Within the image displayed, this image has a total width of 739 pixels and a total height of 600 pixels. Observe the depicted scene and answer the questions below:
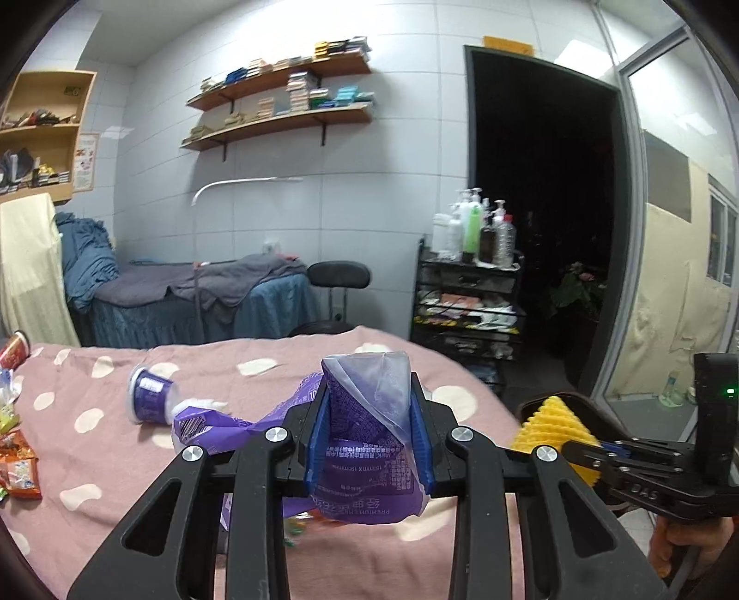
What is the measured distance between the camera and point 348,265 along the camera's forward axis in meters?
1.35

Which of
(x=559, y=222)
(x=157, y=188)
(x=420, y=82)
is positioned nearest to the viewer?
(x=420, y=82)

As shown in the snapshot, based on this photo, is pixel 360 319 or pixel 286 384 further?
pixel 360 319

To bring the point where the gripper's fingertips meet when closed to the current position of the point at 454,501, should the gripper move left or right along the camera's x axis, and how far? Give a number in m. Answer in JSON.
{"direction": "right", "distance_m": 0.081}

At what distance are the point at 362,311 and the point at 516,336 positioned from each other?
894 millimetres

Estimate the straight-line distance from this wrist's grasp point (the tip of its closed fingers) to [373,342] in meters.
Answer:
0.39

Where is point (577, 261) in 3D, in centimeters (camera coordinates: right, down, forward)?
(194.3, -45.4, 212.9)

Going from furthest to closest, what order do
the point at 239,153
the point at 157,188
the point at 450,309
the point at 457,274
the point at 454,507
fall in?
the point at 157,188
the point at 239,153
the point at 457,274
the point at 450,309
the point at 454,507

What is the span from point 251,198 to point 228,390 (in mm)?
1411

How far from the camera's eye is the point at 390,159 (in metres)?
1.25

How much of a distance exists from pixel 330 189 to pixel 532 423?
1404 mm

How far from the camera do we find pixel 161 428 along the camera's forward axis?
0.952 ft

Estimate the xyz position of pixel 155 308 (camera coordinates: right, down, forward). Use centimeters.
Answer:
(-87.0, -0.5, 90.9)

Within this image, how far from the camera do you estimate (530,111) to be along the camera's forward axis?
4.341 feet

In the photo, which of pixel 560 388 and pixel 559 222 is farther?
pixel 559 222

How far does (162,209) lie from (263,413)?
2.13m

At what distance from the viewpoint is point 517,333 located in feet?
2.41

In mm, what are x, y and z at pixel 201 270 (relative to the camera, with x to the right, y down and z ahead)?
(-694, -160, 1010)

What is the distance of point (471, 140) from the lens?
112.5 centimetres

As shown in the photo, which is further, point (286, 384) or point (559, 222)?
point (559, 222)

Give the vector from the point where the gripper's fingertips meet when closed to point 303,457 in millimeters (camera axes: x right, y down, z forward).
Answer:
(-19, 7, -61)

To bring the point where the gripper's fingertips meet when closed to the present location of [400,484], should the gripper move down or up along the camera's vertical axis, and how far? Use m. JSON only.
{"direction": "down", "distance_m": 0.033}

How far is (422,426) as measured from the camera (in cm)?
8.4

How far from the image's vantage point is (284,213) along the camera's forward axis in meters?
1.44

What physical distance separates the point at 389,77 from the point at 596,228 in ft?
7.41

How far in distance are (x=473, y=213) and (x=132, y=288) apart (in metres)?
1.59

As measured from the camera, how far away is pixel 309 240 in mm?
1458
